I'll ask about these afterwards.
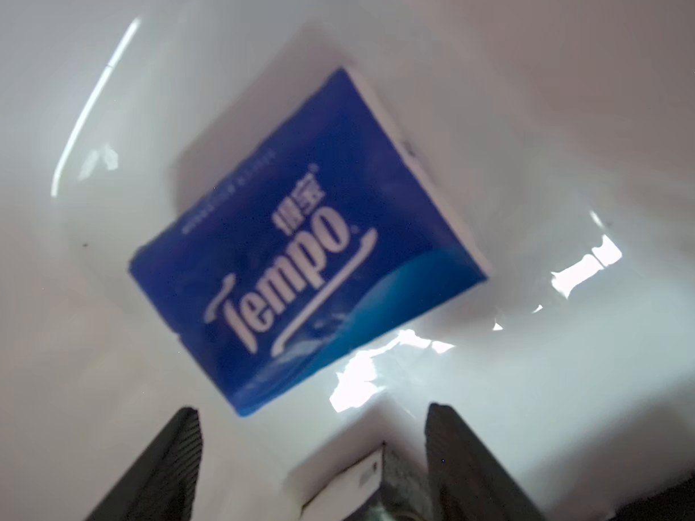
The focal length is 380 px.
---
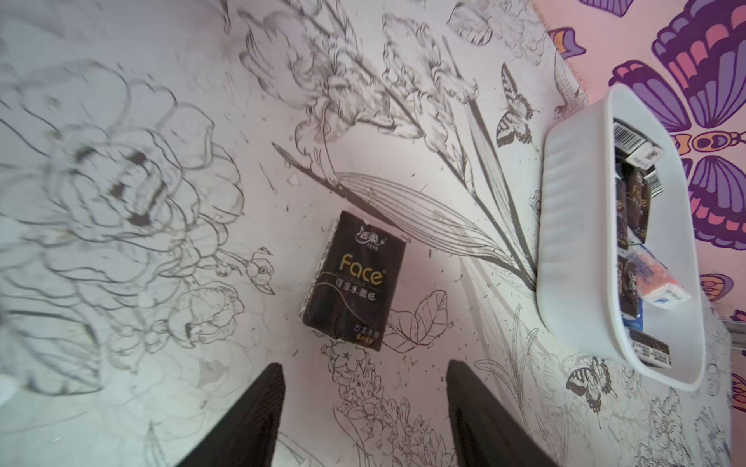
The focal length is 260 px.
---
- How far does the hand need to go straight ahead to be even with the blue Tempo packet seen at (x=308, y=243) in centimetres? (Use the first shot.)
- 1.2 cm
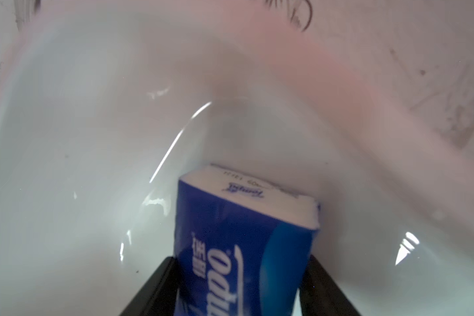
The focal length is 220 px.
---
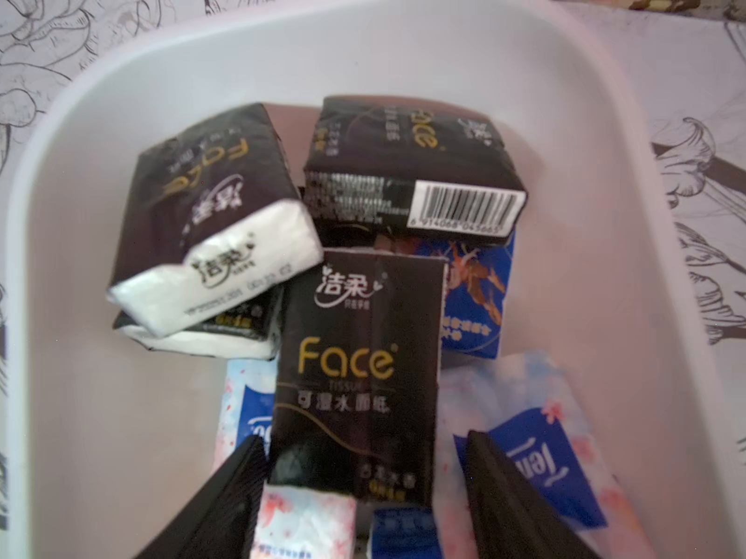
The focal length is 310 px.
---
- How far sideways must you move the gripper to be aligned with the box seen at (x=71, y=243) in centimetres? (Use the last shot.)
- 8.4 cm to the left
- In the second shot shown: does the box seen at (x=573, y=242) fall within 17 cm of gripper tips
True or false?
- false
